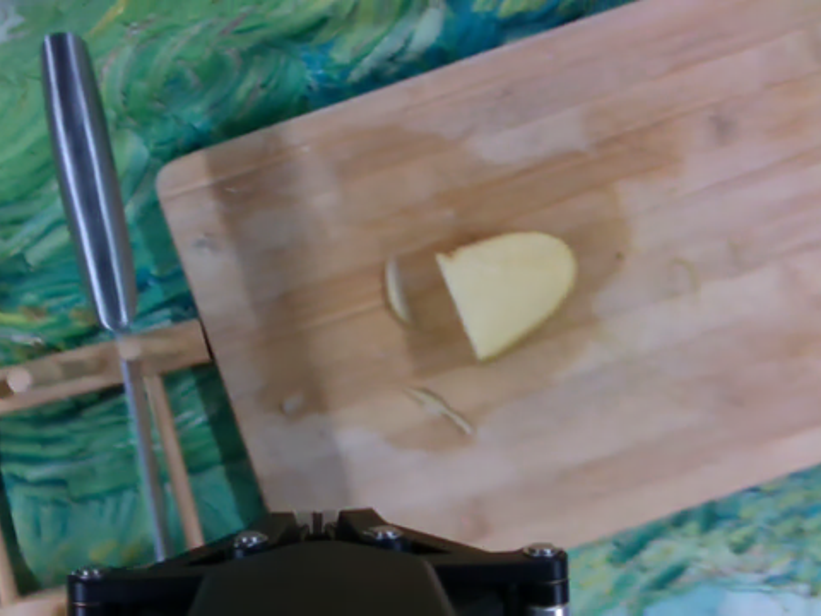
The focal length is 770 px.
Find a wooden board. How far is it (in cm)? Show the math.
Location: (647, 136)
Edge pixels: (481, 55), (640, 523)
Size in the image = sqrt((640 - 481)^2 + (523 - 55)^2) = 494 px
Actual size: about 23.5 cm
Depth = focal length * actual size / size in the image = 770 * 23.5 / 494 = 36.6 cm
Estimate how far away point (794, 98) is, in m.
0.367
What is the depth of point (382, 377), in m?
0.369
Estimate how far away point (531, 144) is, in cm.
36.8
